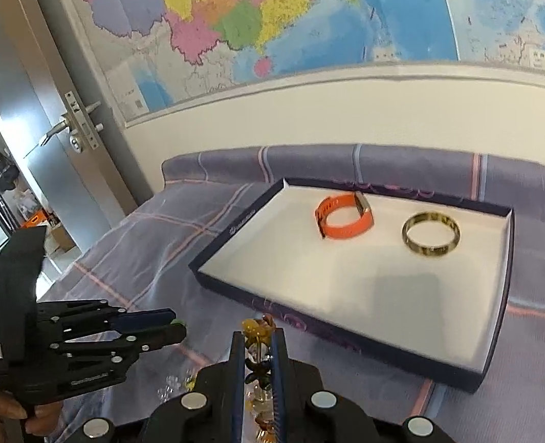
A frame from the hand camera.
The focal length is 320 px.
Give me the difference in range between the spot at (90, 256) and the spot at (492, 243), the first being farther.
24.0 cm
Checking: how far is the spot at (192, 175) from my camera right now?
65.4 cm
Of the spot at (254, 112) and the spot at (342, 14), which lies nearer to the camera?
The spot at (342, 14)
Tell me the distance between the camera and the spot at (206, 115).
56.9 cm
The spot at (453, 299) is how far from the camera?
22.5 cm
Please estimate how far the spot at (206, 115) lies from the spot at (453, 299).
51.3 cm
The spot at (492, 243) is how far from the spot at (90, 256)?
59.7 cm
